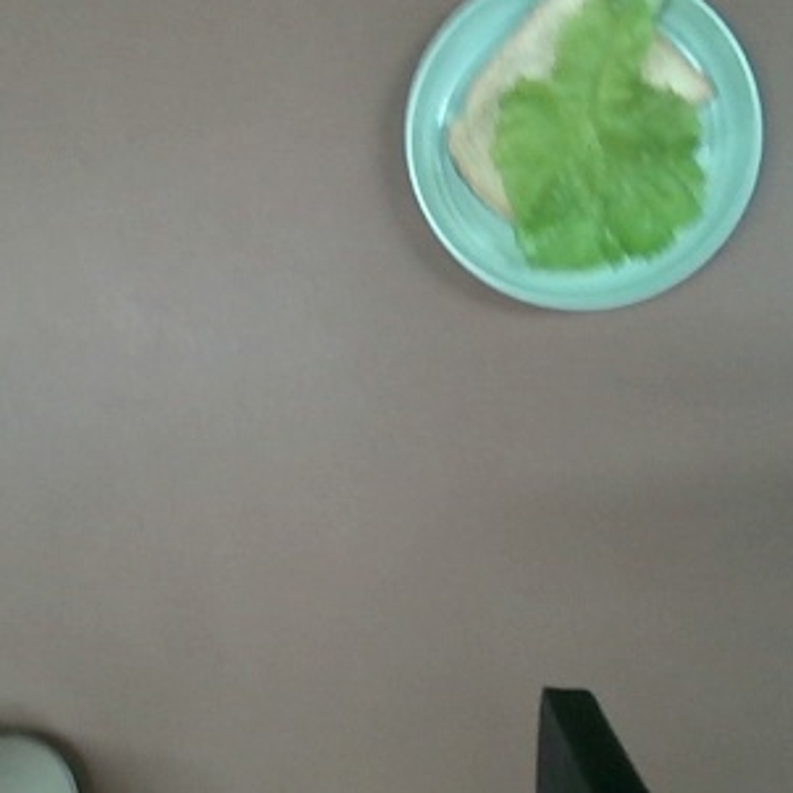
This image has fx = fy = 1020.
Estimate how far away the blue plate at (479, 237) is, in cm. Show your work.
Real span ≈ 19.9 cm
Opposite edges: (408, 133), (760, 133)
Apparent span = 760 - 408 = 352 px
Distance from the camera = focal length · real span / apparent span = 1020 · 19.9 / 352 = 57.7 cm
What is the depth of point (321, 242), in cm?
62.6
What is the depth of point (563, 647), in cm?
61.1
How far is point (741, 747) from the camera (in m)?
0.598
